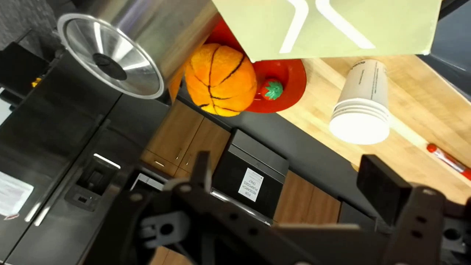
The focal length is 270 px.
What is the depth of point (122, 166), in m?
2.100
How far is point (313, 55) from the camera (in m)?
0.255
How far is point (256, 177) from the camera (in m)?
2.673
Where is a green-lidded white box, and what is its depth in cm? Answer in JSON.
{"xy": [283, 28], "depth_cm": 23.9}
